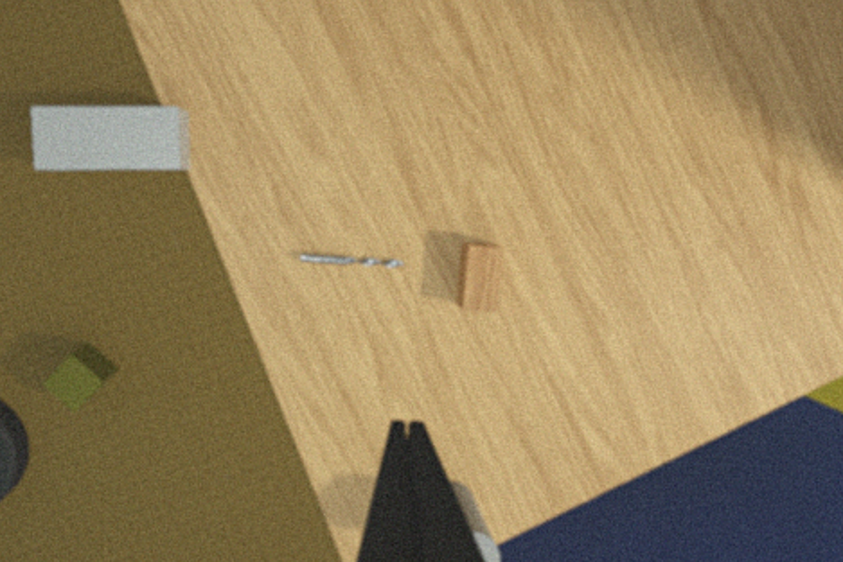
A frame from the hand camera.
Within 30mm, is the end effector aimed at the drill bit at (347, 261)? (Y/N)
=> N.
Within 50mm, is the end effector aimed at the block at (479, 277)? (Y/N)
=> N.
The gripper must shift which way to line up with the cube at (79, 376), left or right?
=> Left.
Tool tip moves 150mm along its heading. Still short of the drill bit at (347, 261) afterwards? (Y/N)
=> Y.
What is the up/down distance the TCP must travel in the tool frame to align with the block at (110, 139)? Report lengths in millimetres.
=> 26mm up.
